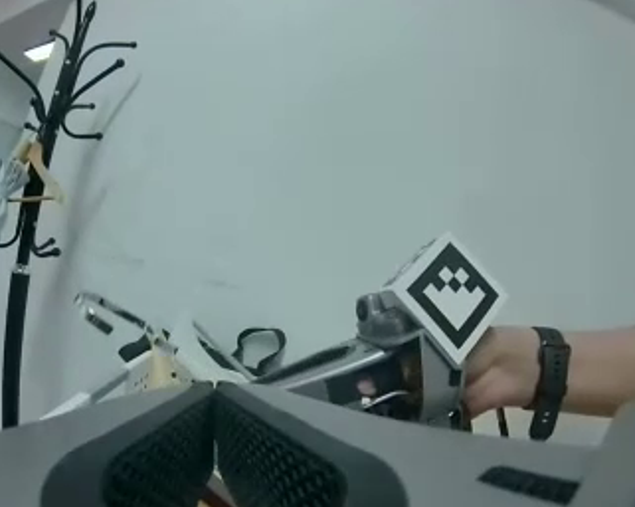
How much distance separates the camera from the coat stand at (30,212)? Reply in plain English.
The camera is 46 centimeters from the coat stand at (30,212).
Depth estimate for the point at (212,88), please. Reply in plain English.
Approximately 66 centimeters.
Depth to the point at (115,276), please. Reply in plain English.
Roughly 67 centimeters.
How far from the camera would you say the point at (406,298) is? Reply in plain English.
21 centimeters, roughly.
